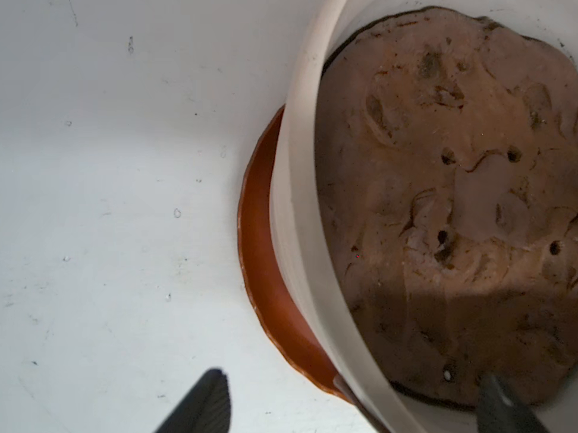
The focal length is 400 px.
Input: Please tell me the depth of the spot at pixel (547, 24) as seen from the camera. (Unit: centimeters) Roughly is fine. Digits only.
Output: 18
Input: Please tell me the depth of the spot at pixel (361, 174) as seen from the camera. (Unit: centimeters) Roughly is fine. Digits only.
Output: 17
Input: Please tell me the depth of the spot at pixel (82, 282) as seen from the camera. (Unit: centimeters) Roughly is fine. Digits only.
Output: 27
Input: Please tell me the depth of the spot at pixel (377, 362) as seen from the camera. (Unit: centimeters) Roughly is fine. Digits only.
Output: 17
Input: Please tell me the depth of the spot at pixel (462, 330) as seen from the camera. (Unit: centimeters) Roughly is fine. Digits only.
Output: 18
Input: Please tell me the depth of the spot at pixel (37, 95) as seen from the camera. (Unit: centimeters) Roughly is fine. Digits only.
Output: 27
Input: Give me the range from the camera to the spot at pixel (222, 12). (Unit: centimeters) Roughly is fine. Digits only.
Output: 28
